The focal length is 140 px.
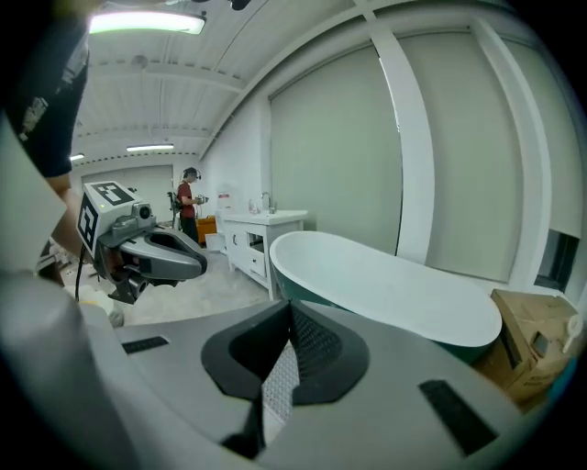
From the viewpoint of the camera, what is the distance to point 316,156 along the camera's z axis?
4.269 feet

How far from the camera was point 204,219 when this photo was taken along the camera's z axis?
9.456ft

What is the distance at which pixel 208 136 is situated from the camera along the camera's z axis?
107.06 inches

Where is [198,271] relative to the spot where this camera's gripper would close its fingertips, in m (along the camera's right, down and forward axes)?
(-0.109, -0.006, 0.040)

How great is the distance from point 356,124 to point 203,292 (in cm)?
225.7

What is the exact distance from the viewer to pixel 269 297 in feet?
4.247

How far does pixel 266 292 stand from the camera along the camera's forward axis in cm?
139.0

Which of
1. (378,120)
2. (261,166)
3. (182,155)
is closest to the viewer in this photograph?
(378,120)

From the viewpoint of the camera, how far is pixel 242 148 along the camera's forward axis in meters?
1.976

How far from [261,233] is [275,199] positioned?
88.8 centimetres

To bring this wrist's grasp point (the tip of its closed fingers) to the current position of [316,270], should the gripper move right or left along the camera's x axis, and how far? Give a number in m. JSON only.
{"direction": "right", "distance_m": 0.173}

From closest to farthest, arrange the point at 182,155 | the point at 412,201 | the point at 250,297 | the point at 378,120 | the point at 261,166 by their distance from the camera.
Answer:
the point at 412,201, the point at 378,120, the point at 250,297, the point at 261,166, the point at 182,155

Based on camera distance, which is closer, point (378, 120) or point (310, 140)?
point (378, 120)

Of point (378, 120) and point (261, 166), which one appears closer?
point (378, 120)

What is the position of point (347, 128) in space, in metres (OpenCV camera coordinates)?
(0.473, -0.938, 1.026)

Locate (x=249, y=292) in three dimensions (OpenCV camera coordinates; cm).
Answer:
(-47.3, 63.5, 138.0)

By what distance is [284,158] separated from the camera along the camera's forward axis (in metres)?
1.606

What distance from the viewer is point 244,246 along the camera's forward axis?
135.5cm

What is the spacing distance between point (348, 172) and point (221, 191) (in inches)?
85.31

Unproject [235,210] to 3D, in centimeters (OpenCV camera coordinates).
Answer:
(-109.6, -41.3, 244.9)

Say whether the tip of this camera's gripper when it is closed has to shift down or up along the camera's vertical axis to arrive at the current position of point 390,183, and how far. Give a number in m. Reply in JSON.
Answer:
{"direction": "up", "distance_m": 0.433}

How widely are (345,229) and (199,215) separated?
490.9 centimetres

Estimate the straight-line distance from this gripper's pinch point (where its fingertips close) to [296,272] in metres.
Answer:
0.821

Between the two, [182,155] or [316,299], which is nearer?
[316,299]

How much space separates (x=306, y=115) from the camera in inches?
49.77

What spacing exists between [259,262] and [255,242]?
9.42 inches

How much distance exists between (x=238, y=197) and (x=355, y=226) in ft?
6.469
